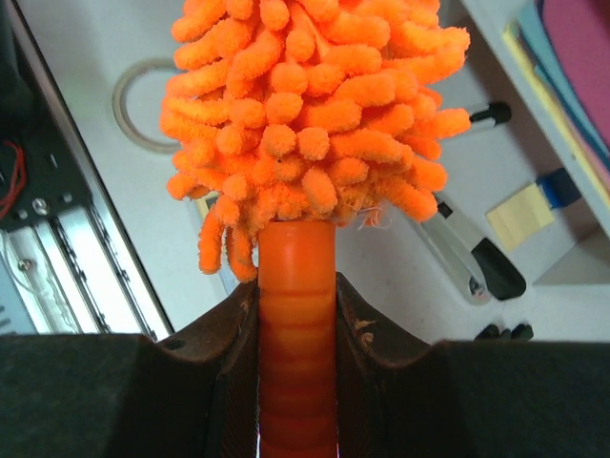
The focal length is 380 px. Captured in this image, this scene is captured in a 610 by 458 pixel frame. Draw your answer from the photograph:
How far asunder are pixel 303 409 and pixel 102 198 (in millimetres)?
297

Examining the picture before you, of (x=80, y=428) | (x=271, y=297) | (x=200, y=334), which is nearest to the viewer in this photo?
(x=80, y=428)

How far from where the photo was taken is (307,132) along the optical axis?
9.7 centimetres

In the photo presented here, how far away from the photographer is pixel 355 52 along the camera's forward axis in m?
0.10

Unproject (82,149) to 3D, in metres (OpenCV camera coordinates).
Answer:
(-0.196, -0.074, 0.331)

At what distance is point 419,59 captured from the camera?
10.3cm

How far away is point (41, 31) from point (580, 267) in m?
0.59

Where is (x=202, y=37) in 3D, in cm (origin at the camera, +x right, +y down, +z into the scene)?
(-3.0, -5.8, 11.2)

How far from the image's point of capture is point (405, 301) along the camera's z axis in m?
0.39

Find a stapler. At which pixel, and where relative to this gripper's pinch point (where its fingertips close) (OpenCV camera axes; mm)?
(472,243), offset (165, -7, 216)

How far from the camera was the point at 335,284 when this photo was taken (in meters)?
0.12

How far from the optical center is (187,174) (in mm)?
115

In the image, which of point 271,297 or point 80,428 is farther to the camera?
point 271,297

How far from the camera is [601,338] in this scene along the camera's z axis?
45.1 cm

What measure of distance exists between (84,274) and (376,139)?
308mm

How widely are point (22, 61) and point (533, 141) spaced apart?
21.55 inches

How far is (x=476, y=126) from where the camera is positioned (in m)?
0.44
